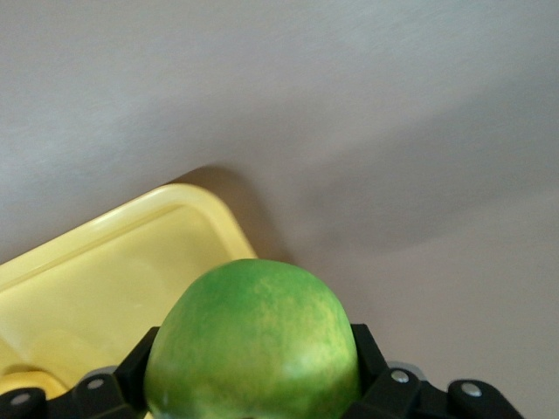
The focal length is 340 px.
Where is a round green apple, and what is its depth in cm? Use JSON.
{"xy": [255, 344], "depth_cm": 10.7}
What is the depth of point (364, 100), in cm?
22.1
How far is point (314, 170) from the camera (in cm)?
24.1
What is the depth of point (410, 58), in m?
0.210
